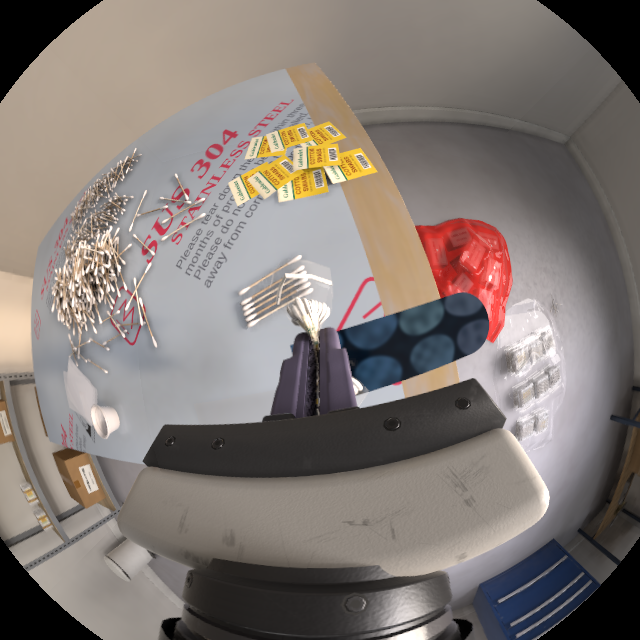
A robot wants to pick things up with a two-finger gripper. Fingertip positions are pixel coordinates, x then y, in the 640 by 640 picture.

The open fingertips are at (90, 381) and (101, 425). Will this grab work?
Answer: No

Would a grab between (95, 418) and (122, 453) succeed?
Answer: No

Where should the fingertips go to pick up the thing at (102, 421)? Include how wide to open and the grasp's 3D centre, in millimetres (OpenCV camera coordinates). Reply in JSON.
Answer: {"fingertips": [[103, 395], [119, 441]], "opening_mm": 75, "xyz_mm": [-323, 152, 232]}

